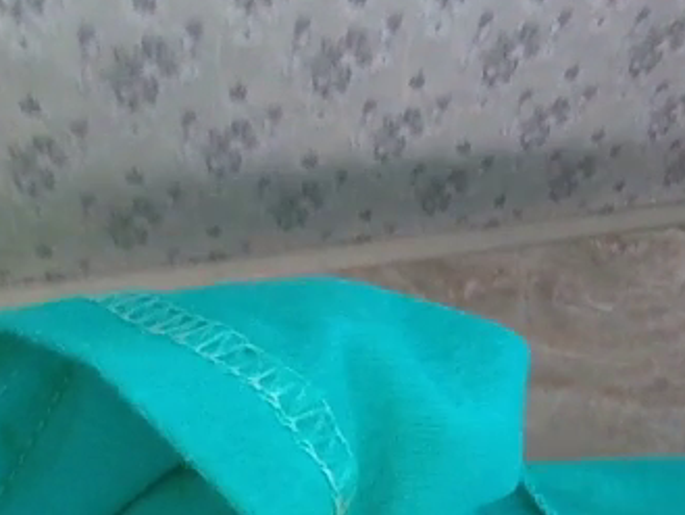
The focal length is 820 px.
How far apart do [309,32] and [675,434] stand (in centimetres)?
37.3

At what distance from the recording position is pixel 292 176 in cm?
54.8

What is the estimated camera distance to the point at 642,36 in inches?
21.65

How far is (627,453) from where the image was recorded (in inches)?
22.02

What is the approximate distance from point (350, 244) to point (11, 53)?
293mm

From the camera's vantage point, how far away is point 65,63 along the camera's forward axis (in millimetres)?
415

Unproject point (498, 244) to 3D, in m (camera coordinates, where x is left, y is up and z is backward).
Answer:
(-0.121, 0.010, -0.650)

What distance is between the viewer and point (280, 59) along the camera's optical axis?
46.2 centimetres

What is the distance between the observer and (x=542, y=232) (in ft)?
2.20

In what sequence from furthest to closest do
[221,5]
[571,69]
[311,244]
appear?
[311,244] → [571,69] → [221,5]

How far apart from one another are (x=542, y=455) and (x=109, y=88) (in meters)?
0.36

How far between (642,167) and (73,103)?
464 mm

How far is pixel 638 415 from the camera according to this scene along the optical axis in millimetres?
581

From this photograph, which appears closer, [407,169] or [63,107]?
[63,107]

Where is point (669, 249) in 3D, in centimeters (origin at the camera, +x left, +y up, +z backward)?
(-26.8, 0.7, -68.9)

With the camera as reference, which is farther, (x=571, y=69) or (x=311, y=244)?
(x=311, y=244)

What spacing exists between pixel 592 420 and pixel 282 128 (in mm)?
290

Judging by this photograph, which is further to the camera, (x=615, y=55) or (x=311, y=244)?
(x=311, y=244)

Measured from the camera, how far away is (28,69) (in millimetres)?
410

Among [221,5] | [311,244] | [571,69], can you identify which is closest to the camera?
[221,5]

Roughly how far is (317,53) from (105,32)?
121 millimetres

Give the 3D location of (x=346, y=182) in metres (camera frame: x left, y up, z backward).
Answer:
(-0.002, 0.052, -0.574)

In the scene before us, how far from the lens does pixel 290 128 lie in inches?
20.13
